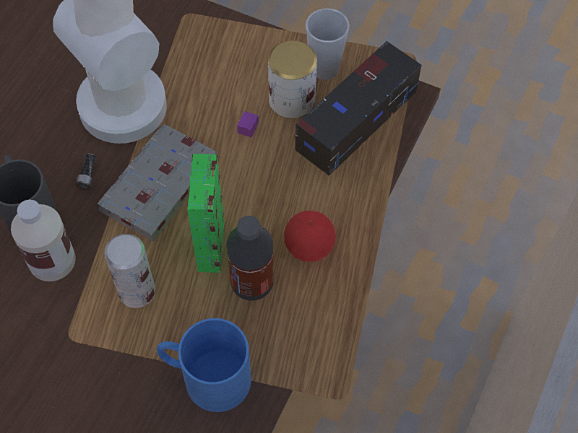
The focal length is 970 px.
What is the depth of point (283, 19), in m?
2.518
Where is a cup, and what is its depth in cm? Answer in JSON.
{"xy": [327, 30], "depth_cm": 155.1}
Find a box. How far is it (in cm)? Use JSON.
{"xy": [154, 183], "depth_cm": 145.7}
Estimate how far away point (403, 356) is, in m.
2.071
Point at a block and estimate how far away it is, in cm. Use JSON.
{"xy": [248, 124], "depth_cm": 151.3}
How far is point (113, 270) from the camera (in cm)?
128.2
